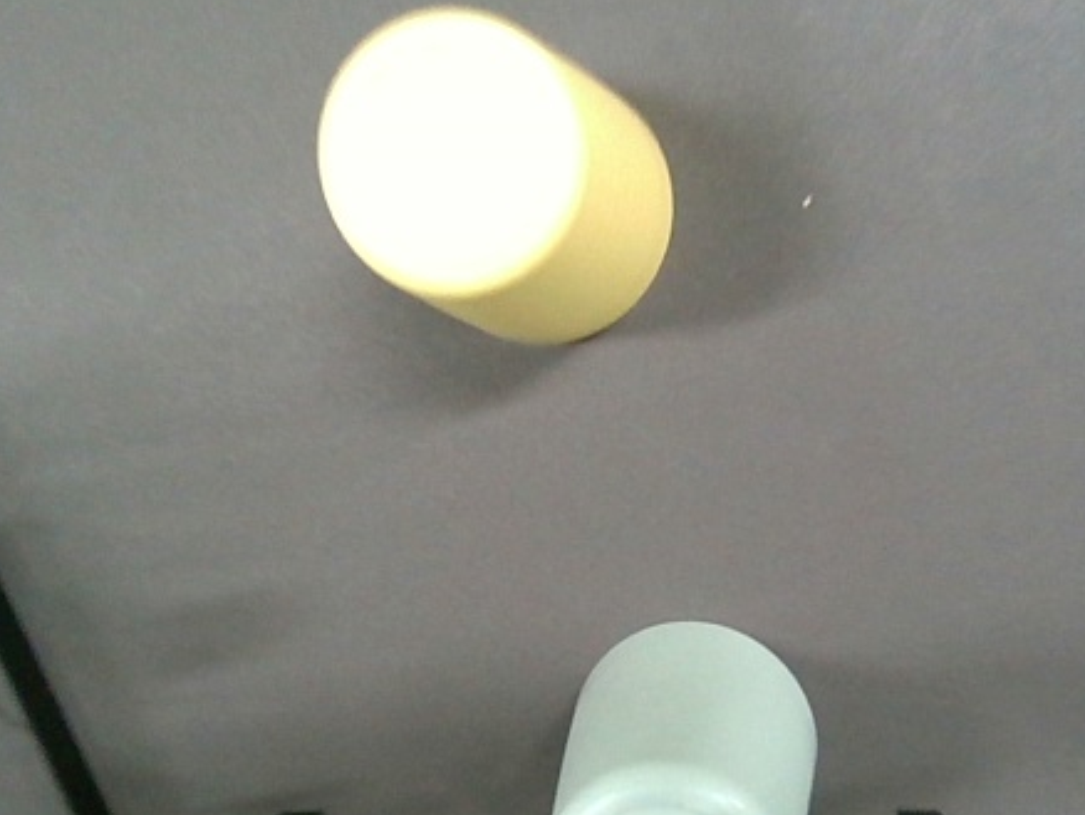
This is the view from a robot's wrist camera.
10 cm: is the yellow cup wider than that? no
